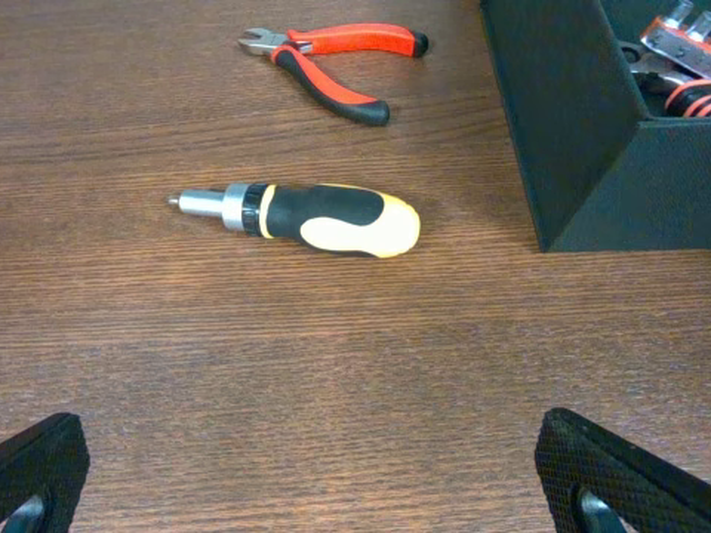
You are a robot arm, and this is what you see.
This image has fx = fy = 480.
**Question:** Camera distance of the container wall at (x=566, y=133)? (in inches) Number only.
**Answer:** 8.0

**Question:** What distance separates the pliers at (x=359, y=40) from the camera? (in inches) Number only.
**Answer:** 11.1

**Question:** Going by depth from the camera, is the screwdriver at (x=305, y=218) the nearer one relative to the spot at (x=88, y=181)?
**Answer:** Yes.

**Question:** How far is the spot at (x=462, y=74) from where the picture was taken? (in inches) Number only.
**Answer:** 11.0

**Question:** What's the depth to the spot at (x=390, y=384)? (in inches) Number only.
**Answer:** 7.7

**Question:** Compute the depth of the spot at (x=539, y=271) in camera coordinates. (in inches) Number only.
**Answer:** 8.7

